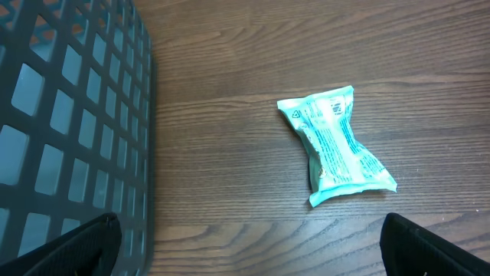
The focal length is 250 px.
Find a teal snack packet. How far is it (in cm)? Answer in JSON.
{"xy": [347, 172], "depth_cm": 23.5}
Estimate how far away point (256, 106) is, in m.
0.319
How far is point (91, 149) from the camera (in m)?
0.168
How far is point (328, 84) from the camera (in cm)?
31.6
